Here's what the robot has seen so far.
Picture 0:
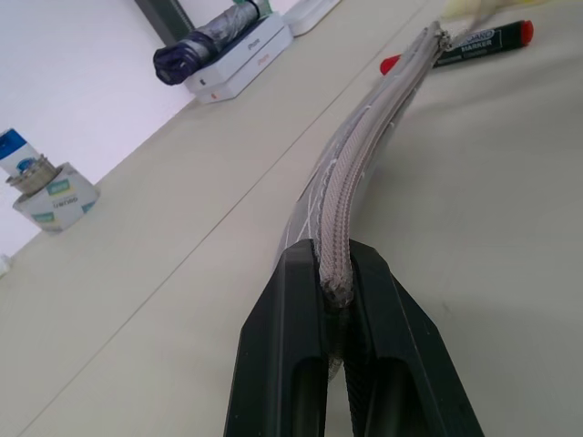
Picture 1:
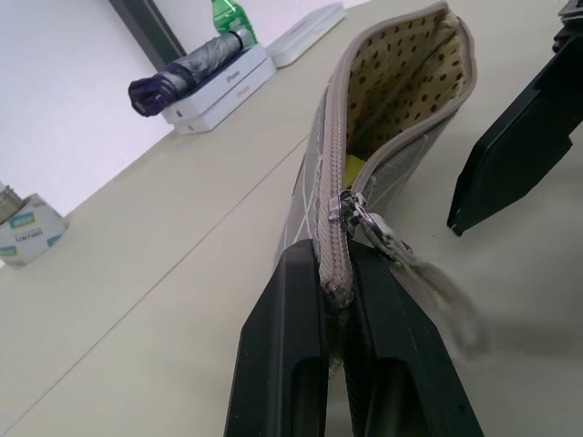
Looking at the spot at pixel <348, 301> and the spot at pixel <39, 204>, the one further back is the spot at pixel <39, 204>.
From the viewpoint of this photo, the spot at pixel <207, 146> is 49 cm away.
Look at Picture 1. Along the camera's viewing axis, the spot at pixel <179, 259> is 30 cm out.
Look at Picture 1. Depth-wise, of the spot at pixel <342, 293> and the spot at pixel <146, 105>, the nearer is the spot at pixel <342, 293>.
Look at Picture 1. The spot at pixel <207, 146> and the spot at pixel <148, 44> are 54 cm apart.
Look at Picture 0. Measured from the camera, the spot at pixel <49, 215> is 48 cm away.
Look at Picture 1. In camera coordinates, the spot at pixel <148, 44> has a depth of 85 cm.
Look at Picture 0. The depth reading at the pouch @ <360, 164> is 9 cm.
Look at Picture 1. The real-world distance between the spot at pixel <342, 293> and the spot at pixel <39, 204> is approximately 54 cm.
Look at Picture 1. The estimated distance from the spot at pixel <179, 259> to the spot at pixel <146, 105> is 31 cm.
